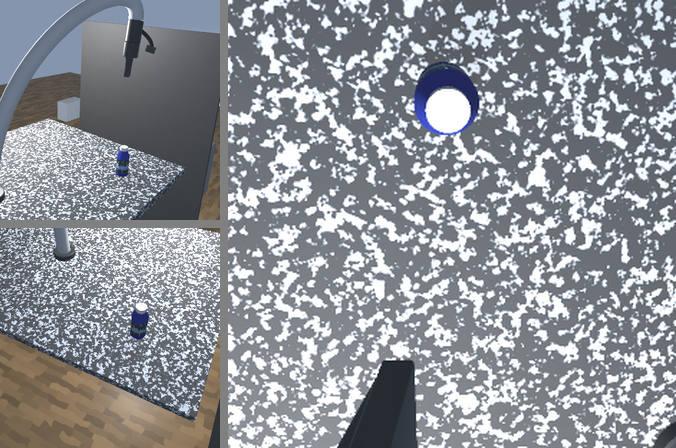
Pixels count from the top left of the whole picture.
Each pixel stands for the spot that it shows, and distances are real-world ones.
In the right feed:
point (319, 345) distance from point (659, 337): 346 millimeters
the bottle near (445, 100) distance from point (228, 248): 273 millimeters
point (607, 16) distance from point (666, 167): 154 millimeters
point (559, 170) distance from point (495, 326): 172 millimeters
distance camera to point (659, 337): 571 millimeters
measured depth of the bottle near (445, 100): 357 millimeters
sensor-to-point (495, 326) distance: 557 millimeters
